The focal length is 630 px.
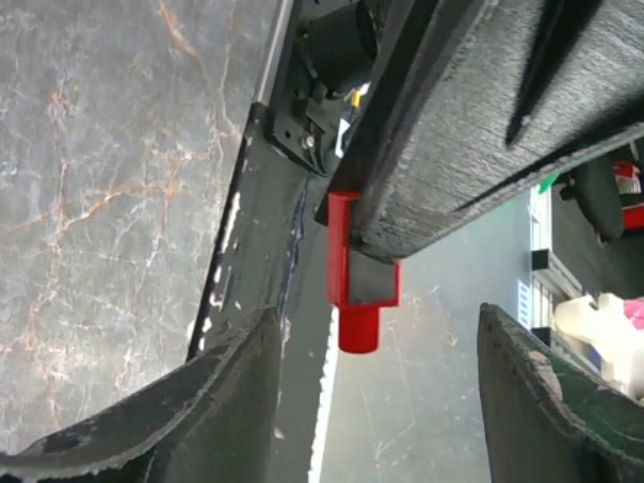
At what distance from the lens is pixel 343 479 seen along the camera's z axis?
1.529ft

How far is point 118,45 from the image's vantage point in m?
0.38

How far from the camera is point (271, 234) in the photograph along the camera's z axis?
45.5 cm

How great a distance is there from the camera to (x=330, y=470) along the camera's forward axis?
456 millimetres

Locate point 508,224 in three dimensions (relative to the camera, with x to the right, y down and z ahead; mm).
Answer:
(242, -22, 798)

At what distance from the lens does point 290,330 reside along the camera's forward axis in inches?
17.58

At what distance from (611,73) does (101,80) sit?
31.1cm

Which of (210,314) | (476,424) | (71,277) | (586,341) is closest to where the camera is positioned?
(71,277)

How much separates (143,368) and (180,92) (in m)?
0.18

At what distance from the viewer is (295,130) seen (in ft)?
1.59

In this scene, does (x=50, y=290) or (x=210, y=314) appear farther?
(x=210, y=314)

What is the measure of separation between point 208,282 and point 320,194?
0.13 metres

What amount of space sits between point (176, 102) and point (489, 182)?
0.32 meters

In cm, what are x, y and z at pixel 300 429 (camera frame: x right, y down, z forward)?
(-1.4, 13.0, 44.0)

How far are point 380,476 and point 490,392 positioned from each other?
1.346 ft

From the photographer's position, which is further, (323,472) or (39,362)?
(323,472)

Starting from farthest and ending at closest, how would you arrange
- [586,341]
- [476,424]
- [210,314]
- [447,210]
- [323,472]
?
1. [586,341]
2. [476,424]
3. [323,472]
4. [210,314]
5. [447,210]

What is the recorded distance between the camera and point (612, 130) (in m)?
0.13

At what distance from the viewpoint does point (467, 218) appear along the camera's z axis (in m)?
0.13

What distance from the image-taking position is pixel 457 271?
66.2 centimetres

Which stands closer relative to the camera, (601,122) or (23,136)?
(601,122)

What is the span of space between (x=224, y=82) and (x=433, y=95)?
0.35 m

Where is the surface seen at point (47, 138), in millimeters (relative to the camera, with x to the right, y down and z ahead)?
(-141, -53, 339)
